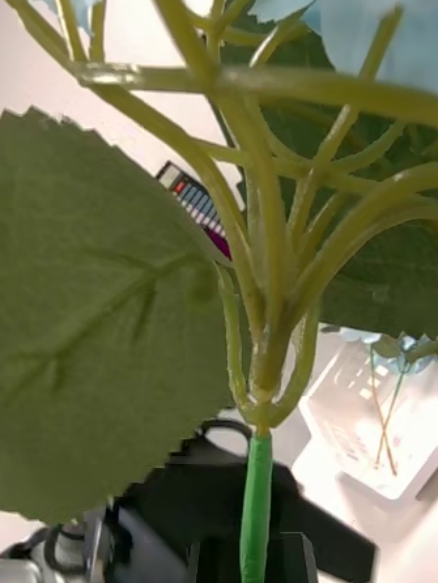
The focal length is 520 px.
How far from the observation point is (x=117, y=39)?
90.00 inches

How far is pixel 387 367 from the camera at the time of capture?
34.95 inches

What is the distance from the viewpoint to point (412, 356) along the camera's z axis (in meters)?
0.781

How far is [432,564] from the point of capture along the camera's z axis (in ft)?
1.946

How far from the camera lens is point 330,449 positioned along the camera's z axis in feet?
2.400

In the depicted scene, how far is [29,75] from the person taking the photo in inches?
89.30

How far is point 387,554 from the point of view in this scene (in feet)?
2.195

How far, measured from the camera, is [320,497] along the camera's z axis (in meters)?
0.894

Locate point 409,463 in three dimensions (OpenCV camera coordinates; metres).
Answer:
(0.272, 0.245, 0.717)

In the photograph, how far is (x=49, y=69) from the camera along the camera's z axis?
7.432 ft

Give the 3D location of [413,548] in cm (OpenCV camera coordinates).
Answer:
(24.6, 32.5, 63.3)
